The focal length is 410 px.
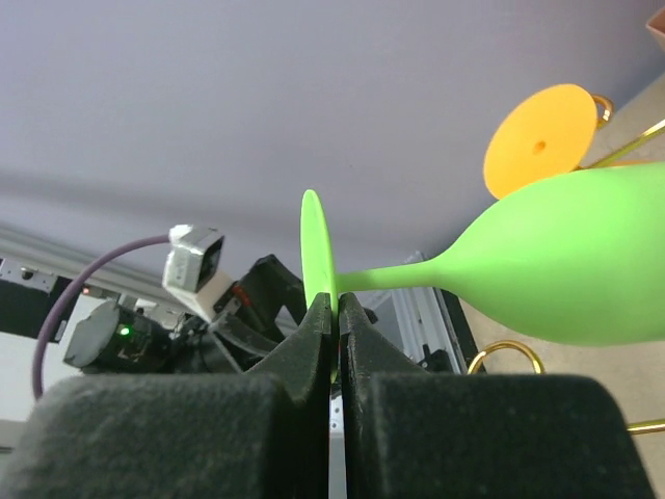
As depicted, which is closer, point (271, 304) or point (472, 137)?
point (271, 304)

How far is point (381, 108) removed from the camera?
531 mm

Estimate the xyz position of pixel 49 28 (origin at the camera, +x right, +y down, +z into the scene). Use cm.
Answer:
(-29.4, -23.0, 40.9)

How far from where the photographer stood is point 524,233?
155mm

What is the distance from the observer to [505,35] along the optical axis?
482mm

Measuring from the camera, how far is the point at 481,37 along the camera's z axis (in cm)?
48.1

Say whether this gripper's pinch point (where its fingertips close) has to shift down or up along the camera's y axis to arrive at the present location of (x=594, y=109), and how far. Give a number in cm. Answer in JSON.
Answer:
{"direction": "up", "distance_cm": 9.4}

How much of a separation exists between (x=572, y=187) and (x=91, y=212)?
0.629 metres

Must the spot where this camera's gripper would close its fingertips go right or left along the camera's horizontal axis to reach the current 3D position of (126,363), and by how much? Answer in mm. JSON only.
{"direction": "left", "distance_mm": 166}

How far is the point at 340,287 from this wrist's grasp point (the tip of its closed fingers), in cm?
0.7

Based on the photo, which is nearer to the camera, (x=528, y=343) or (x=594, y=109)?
(x=594, y=109)

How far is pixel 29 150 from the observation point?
0.503m

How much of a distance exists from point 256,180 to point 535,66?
1.311 feet

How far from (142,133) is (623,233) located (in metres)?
0.527

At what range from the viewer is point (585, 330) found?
157 millimetres

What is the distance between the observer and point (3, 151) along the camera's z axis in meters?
0.500

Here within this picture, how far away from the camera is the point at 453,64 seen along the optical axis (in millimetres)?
500

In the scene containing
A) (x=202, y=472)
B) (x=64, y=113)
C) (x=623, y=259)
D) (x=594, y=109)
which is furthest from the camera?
(x=64, y=113)

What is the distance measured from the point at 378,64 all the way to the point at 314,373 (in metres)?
0.487

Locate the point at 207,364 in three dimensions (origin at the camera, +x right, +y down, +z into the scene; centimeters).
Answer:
(-11.1, 9.2, 34.2)

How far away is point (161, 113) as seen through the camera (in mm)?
495

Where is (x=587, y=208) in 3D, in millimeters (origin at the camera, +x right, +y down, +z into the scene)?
(93, -17, 151)

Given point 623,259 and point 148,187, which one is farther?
point 148,187

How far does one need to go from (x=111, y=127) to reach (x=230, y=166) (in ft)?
0.493

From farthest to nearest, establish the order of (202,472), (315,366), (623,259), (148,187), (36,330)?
(36,330), (148,187), (623,259), (315,366), (202,472)

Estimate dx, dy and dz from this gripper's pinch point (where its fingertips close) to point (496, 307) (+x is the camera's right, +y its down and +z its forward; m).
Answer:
(0.064, 0.005, 0.014)

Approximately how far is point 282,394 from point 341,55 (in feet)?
1.647
